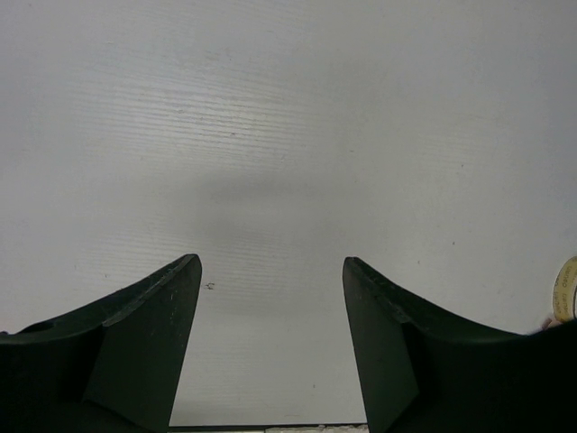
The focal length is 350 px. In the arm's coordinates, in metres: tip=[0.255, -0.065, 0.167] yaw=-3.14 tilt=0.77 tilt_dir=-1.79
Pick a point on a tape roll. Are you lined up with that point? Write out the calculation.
Tape roll: pixel (565, 283)
Spot straight below the gripper: (242, 217)
Offset right in the picture: about 0.328 m
Offset up in the picture: about -0.074 m
Picture right, in the arm's axes = (cos(yaw), sin(yaw)) = (cos(-3.14), sin(-3.14)) = (-1.000, -0.002)
Picture up, in the arm's axes = (-sin(yaw), cos(yaw)) = (0.002, -1.000)
Move = offset right * picture right + offset up * picture up = 0.328 * (-1.000, -0.002) + (-0.074) * (0.002, -1.000) = (-0.328, 0.073) m
Goal = tip + move = (0.255, -0.065) + (-0.328, 0.073) = (-0.073, 0.008) m
Length of the move = sqrt((-0.328)^2 + 0.073^2) = 0.336 m
Lined up (within 0.02 m)? 0.336 >= 0.02, so no
